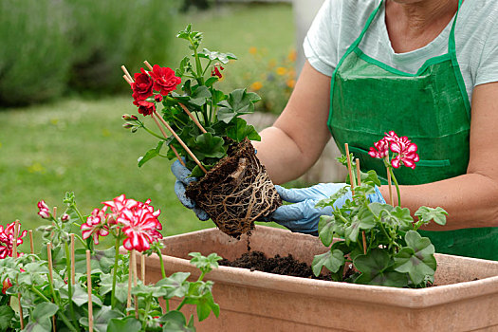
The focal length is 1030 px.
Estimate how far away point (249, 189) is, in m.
1.611
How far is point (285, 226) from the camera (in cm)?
169.3
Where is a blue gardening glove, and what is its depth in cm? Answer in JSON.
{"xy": [306, 206], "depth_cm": 165.2}
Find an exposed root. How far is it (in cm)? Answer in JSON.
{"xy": [236, 192], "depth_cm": 160.2}
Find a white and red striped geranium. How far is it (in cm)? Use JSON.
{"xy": [126, 222], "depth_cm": 124.7}
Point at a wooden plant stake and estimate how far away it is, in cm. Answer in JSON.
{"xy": [167, 126], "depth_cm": 150.1}
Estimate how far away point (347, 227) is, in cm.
137.7
